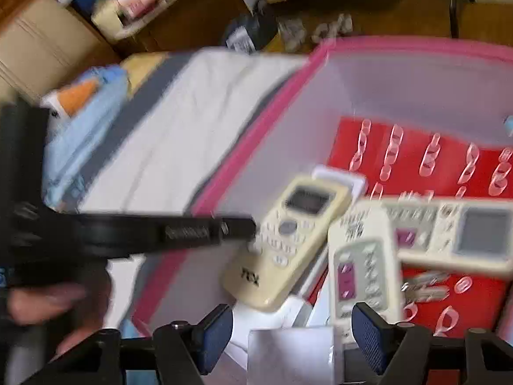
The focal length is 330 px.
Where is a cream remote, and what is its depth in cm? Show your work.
Pixel: (290, 240)
Opposite edges: (263, 218), (316, 257)
Apparent span = sqrt((316 - 263)**2 + (257 - 218)**2) = 66 px
True span ~ 5.6 cm
Distance = focal length * true span / apparent span = 330 * 5.6 / 66 = 28.0 cm
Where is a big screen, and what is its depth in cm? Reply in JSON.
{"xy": [457, 231], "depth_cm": 20.4}
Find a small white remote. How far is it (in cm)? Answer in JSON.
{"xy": [363, 266], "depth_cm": 22.4}
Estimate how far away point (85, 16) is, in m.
0.737
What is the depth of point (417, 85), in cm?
24.8
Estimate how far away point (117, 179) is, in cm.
50.0
